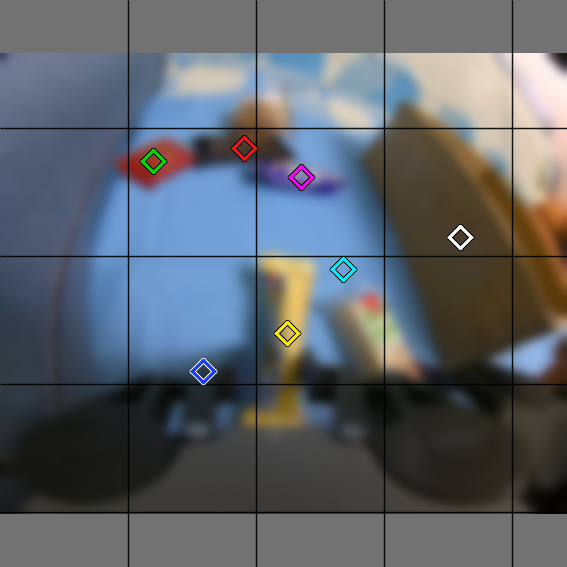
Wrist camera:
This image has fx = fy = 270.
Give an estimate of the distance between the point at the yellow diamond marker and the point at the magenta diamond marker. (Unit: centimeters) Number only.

18.6

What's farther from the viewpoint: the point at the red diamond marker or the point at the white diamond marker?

point at the red diamond marker

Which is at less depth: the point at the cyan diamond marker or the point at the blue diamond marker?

point at the blue diamond marker

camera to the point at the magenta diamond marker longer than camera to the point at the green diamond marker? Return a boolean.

true

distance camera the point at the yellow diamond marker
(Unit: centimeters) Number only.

15.0

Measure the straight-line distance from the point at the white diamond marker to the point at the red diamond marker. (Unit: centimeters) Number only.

24.8

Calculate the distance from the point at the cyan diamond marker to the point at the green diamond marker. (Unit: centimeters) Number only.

21.2

